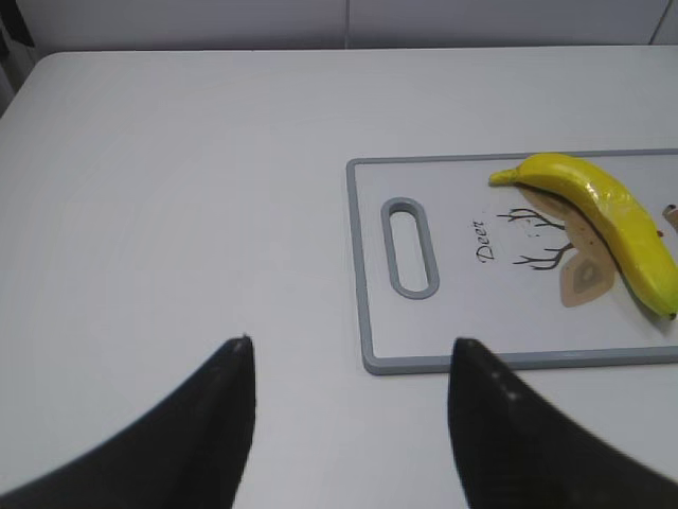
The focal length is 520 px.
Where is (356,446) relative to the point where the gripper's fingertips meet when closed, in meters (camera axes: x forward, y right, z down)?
(0.219, 0.007, 0.102)

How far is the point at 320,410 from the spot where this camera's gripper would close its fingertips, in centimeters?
25.0

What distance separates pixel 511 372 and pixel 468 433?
15 millimetres

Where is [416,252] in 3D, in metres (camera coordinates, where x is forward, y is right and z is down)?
(0.441, 0.064, 0.012)

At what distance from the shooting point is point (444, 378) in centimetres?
37.1

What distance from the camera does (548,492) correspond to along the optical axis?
68mm

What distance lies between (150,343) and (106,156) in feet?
0.774

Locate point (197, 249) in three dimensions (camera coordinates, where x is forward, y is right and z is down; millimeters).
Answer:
(450, -125, 9)

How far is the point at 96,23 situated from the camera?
0.669 meters

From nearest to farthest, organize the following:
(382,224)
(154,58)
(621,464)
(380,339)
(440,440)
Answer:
(621,464)
(440,440)
(380,339)
(382,224)
(154,58)

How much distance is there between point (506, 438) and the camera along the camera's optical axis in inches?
3.34

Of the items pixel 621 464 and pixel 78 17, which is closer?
pixel 621 464

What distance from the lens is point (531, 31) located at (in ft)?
2.245

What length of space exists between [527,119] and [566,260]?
0.199 meters

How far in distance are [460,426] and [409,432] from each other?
0.829 feet

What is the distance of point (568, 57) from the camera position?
2.118 feet

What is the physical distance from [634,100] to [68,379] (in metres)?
0.615

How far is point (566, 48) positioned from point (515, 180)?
28.5 cm

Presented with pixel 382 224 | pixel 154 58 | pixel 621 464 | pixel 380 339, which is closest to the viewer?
pixel 621 464

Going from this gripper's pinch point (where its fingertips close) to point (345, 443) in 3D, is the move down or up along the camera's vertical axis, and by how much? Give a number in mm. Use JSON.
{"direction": "down", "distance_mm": 101}

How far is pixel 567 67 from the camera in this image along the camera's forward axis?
631 mm

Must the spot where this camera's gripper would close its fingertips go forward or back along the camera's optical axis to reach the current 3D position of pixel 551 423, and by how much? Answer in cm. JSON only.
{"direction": "back", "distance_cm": 3.7}

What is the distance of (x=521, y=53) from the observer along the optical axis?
2.148 ft

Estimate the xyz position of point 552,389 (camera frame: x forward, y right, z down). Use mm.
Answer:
(366, 147, 105)

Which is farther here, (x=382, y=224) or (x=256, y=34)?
(x=256, y=34)

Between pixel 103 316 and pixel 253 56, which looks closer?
pixel 103 316

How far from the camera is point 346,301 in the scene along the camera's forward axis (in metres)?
0.412
